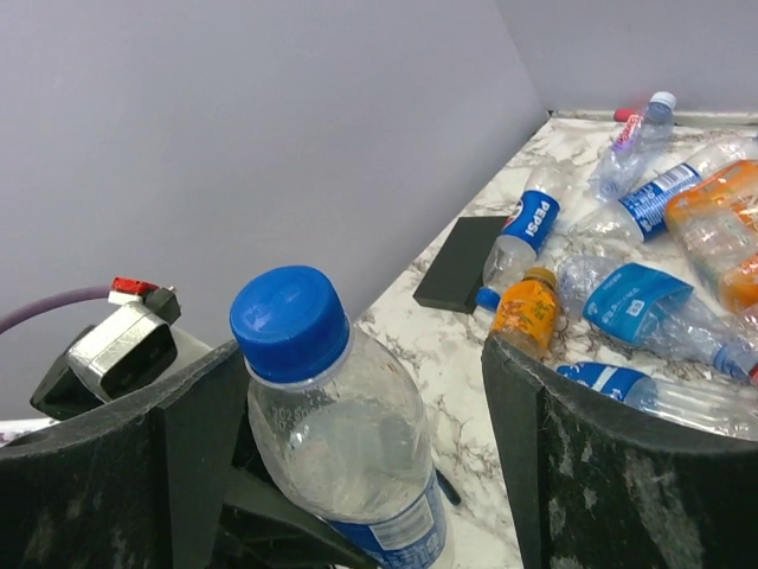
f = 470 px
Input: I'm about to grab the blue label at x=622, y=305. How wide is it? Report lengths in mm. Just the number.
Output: 83
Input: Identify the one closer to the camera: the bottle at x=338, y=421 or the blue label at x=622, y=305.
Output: bottle
